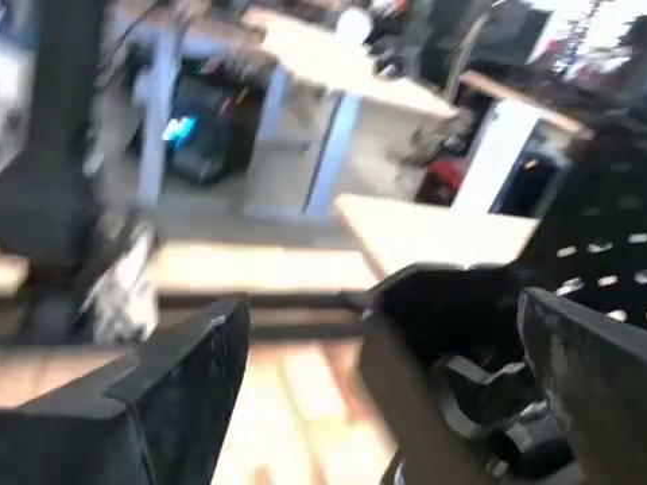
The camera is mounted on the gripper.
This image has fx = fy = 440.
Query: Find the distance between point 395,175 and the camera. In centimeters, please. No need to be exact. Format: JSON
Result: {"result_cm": 321}
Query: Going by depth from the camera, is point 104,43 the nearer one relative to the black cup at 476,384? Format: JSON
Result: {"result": false}
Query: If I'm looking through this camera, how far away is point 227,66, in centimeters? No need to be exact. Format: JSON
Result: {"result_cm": 223}
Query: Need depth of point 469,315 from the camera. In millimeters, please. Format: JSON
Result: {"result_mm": 227}
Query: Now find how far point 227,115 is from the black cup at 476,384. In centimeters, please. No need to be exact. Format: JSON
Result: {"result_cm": 223}
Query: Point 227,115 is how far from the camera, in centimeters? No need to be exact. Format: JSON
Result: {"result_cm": 223}
